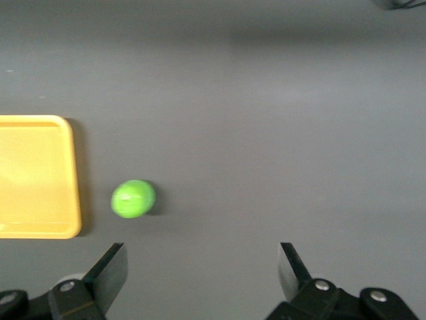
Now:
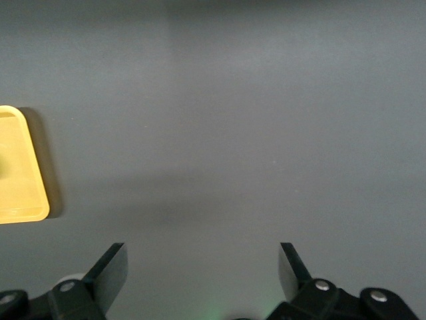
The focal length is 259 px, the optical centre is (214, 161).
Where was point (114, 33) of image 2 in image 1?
[173, 54]
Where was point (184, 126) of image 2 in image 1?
[232, 152]
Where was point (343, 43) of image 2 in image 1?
[402, 85]
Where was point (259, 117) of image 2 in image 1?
[310, 150]
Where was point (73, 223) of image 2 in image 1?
[101, 242]
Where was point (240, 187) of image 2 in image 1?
[282, 220]
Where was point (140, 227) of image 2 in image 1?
[172, 253]
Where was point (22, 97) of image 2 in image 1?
[70, 107]
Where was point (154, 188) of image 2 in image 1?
[193, 213]
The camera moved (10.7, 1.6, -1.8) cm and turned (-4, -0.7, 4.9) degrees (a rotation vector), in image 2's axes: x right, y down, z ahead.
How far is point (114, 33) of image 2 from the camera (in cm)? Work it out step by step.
Match in image 1: (173, 54)
Lens distortion: small
With the camera's turn undone = (173, 54) rotated by (4, 0.7, -4.9) degrees = (165, 36)
Shift in x = 165 − 114 = 51 px
Pixels from centre = 165 − 214 = -49 px
Depth = (focal length × move right − pixels from centre × move ahead) ÷ shift = (259 × 10.7 − (-49) × (-1.8)) ÷ 51 = (2771.3 − 88.2) ÷ 51 = 2683.1 ÷ 51 = 52.6 cm
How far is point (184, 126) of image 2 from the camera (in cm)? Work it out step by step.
Match in image 1: (232, 152)
Lens distortion: small
With the camera's turn undone = (232, 152) rotated by (4, 0.7, -4.9) degrees = (234, 132)
Shift in x = 234 − 184 = 50 px
Pixels from centre = 234 − 214 = 20 px
Depth = (focal length × move right − pixels from centre × move ahead) ÷ shift = (259 × 10.7 − 20 × (-1.8)) ÷ 50 = (2771.3 − (-36)) ÷ 50 = 2807.3 ÷ 50 = 56.1 cm
